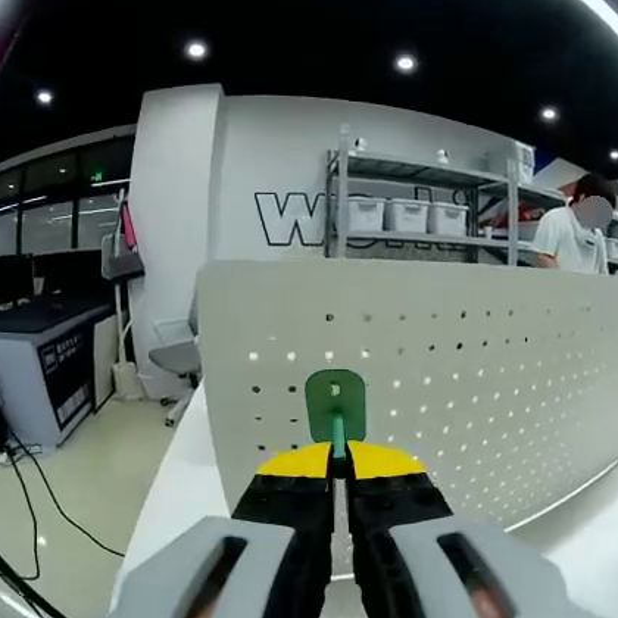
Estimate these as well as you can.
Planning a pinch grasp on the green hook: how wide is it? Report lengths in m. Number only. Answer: 0.024
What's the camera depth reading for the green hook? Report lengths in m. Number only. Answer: 0.123
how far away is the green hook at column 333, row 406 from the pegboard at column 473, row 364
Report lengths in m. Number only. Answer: 0.161
